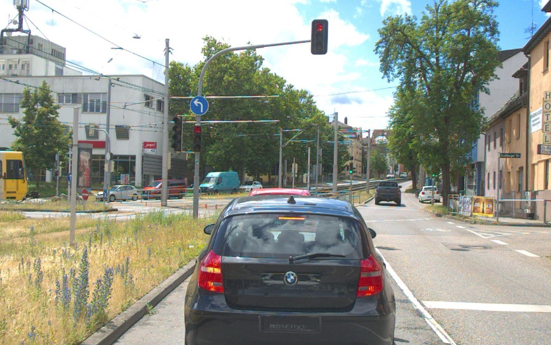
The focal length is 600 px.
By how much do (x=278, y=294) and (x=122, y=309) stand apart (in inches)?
116

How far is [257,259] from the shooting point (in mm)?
4460

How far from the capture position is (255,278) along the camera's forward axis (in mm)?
4357

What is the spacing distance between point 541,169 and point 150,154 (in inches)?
1962

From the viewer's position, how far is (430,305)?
7.95 metres

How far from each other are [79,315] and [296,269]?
2.67 metres

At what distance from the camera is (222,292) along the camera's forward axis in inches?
176

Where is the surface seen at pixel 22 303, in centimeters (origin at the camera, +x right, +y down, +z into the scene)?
(-284, 140, 672)

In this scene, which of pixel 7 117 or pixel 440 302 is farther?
pixel 7 117

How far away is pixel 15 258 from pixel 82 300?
4.95 metres

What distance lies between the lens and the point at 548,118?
87.5 feet

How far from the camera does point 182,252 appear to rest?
38.3ft

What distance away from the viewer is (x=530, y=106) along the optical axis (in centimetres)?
3155

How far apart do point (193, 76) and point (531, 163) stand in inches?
2161

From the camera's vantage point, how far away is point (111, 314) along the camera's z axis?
6296 mm

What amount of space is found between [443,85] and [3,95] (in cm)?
5579

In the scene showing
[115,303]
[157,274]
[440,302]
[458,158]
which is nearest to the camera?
[115,303]

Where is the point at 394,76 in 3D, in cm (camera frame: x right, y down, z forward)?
(805, -622, 4127)

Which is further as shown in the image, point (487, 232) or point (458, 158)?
point (458, 158)

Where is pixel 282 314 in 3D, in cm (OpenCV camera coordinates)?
(5, 97, 429)

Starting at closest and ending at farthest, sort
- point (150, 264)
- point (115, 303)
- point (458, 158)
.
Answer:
point (115, 303)
point (150, 264)
point (458, 158)

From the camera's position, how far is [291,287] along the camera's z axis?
4.36 metres

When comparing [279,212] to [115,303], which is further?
[115,303]
